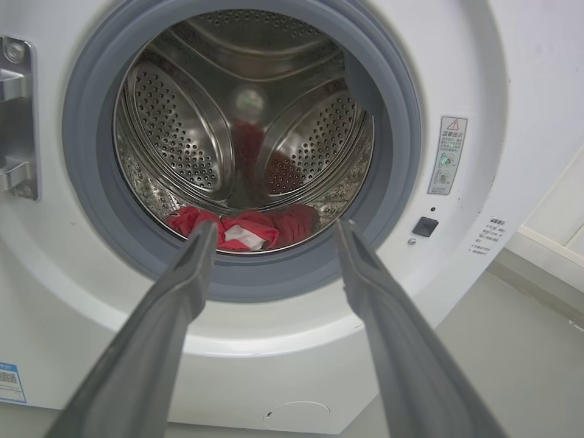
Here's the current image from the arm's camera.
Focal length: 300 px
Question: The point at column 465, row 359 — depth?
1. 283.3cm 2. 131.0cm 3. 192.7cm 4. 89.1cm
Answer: 4

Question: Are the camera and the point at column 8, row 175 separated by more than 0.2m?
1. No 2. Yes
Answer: 2

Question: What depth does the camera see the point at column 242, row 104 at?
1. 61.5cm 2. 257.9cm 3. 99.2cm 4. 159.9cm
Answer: 1

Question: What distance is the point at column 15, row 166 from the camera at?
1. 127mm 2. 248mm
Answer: 2

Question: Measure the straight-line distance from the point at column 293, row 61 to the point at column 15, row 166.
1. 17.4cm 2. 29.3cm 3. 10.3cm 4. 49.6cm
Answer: 4

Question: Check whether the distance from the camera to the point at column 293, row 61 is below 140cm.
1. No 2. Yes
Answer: 2

